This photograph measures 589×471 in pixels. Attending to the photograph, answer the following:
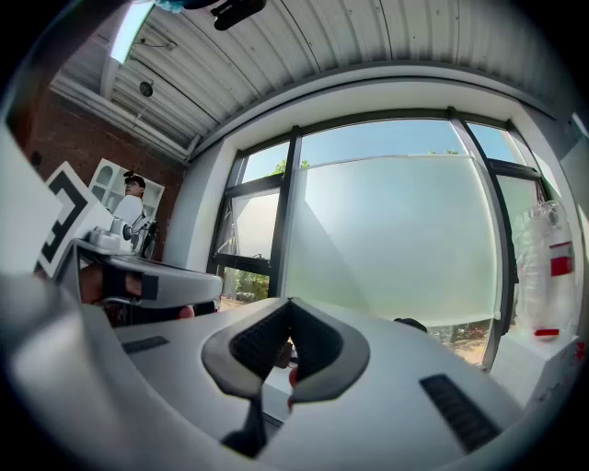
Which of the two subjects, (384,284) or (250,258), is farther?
(250,258)

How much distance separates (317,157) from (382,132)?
66.0 cm

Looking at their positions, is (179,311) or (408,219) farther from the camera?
(408,219)

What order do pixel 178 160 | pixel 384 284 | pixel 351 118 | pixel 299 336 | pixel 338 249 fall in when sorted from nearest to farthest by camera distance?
pixel 299 336
pixel 384 284
pixel 338 249
pixel 351 118
pixel 178 160

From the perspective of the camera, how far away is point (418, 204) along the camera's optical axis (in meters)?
0.74

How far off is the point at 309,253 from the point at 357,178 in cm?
69.7

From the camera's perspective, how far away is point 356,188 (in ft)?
3.20

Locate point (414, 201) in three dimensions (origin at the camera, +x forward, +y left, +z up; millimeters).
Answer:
(761, -827, 214)

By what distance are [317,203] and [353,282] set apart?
2.125ft

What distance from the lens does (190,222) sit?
1.36 metres

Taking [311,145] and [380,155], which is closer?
[380,155]

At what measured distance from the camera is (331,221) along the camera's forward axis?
1006mm

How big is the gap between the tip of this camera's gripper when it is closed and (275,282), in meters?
0.92

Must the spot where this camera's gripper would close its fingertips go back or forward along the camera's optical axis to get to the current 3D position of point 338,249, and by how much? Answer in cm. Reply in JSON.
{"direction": "forward", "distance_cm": 82.7}

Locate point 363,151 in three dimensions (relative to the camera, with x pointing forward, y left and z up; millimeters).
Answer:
(1017, -603, 695)

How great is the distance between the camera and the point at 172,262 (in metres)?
1.41

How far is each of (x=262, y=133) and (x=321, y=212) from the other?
4.168 ft

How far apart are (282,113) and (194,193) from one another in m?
1.39

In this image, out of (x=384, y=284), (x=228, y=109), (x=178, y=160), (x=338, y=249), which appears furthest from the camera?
(x=178, y=160)

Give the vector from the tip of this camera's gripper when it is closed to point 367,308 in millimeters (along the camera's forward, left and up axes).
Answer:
(643, -473, -429)

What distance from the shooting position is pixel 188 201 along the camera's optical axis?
1554 millimetres

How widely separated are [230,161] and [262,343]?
2.06 meters

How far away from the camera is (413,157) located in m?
0.81

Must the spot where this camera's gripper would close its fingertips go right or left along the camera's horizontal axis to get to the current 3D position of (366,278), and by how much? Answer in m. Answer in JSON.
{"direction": "right", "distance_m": 0.474}

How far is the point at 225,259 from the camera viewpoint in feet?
4.35

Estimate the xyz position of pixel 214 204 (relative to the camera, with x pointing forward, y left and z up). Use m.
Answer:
(1.503, 0.932, 0.327)

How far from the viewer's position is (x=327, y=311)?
78mm
